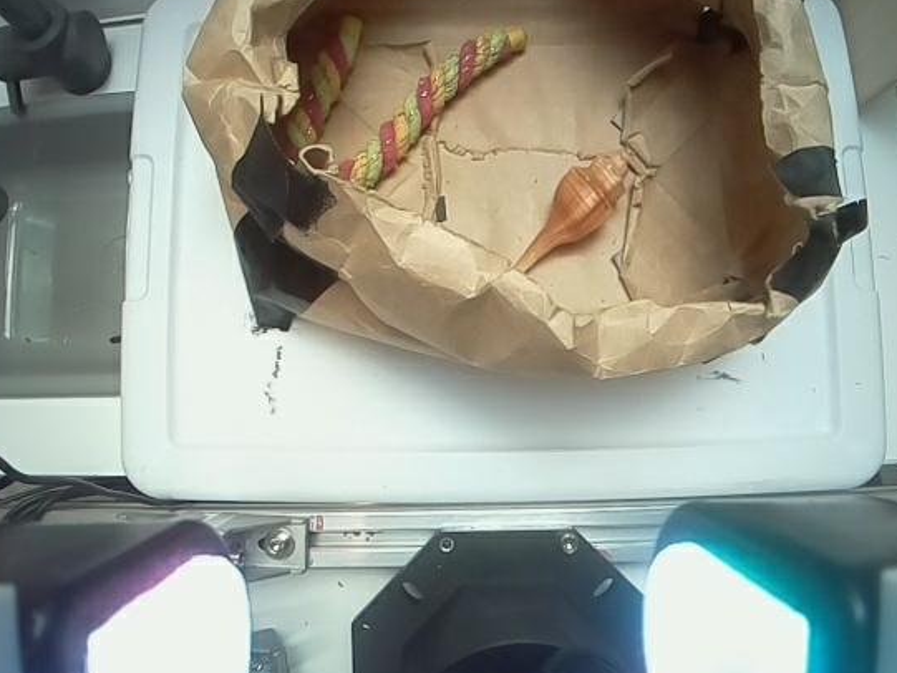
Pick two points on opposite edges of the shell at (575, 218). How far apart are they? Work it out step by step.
Actual size ≈ 2.6 cm
Endpoints: (552, 205), (595, 229)
Size in the image = sqrt((595 - 552)^2 + (229 - 205)^2) = 49 px
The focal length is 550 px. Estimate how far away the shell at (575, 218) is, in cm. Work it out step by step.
Distance from the camera = focal length * actual size / size in the image = 550 * 2.6 / 49 = 29.2 cm
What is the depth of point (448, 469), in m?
0.284
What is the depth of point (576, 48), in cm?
30.3
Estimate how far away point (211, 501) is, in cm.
28.7
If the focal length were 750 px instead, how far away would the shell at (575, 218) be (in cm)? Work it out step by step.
Distance from the camera = focal length * actual size / size in the image = 750 * 2.6 / 49 = 39.8 cm
